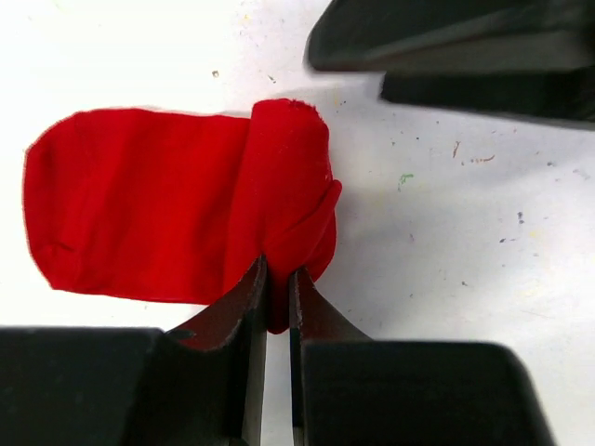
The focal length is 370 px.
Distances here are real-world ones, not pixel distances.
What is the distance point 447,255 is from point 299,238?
94mm

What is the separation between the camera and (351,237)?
0.589ft

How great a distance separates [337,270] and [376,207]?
0.04 metres

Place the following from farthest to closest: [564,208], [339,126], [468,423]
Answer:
1. [564,208]
2. [339,126]
3. [468,423]

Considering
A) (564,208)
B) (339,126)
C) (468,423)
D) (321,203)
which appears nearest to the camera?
(468,423)

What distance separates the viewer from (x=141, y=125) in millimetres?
153

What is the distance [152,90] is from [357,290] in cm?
13.4

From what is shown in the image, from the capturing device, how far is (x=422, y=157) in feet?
0.60

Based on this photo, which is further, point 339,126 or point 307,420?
point 339,126

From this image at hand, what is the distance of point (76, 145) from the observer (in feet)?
0.49

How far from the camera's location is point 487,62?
74 millimetres

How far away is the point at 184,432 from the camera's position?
0.04 m

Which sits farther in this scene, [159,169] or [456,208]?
[456,208]

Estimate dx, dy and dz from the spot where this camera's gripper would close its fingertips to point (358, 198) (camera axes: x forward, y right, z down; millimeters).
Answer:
(30, 36, -31)

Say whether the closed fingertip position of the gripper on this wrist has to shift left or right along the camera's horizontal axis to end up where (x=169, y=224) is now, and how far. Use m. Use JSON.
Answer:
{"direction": "left", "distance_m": 0.049}

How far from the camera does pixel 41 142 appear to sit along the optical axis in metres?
0.15

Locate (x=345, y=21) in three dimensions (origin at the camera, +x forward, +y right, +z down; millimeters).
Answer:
(101, 14, -57)

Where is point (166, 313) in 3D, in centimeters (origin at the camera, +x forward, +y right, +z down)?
(16.8, -6.0, 4.1)

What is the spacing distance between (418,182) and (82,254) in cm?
15.8

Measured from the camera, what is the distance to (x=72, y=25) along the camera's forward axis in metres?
0.16

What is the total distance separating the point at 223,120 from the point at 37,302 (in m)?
0.12

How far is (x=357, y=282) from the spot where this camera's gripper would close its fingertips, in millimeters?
50

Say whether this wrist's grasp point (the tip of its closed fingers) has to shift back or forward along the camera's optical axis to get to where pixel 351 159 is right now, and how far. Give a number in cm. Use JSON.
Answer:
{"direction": "forward", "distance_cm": 2.8}

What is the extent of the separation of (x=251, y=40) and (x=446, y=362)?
170 mm

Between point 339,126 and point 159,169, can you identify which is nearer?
point 159,169

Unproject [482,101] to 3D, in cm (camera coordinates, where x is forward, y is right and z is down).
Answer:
(12.4, 6.4, -4.3)

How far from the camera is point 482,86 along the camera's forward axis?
4.85 inches
